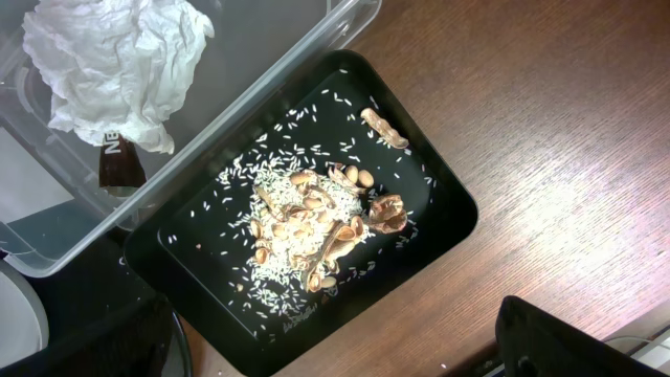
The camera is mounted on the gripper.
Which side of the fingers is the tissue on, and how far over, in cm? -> left by 15.7
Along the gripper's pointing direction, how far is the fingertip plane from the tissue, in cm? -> 18.5
